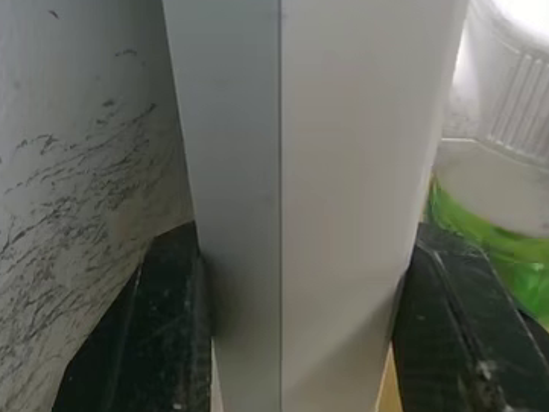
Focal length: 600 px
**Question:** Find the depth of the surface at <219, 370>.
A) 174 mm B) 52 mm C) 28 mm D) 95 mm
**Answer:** D)

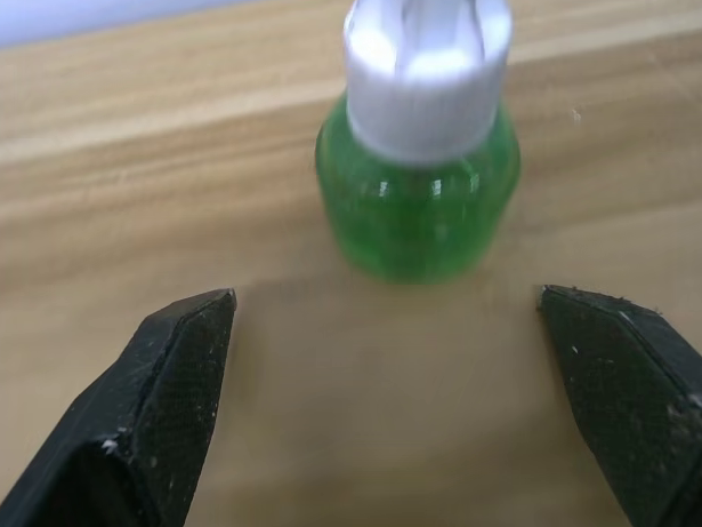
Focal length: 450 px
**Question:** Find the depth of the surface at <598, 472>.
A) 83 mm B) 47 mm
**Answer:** A)

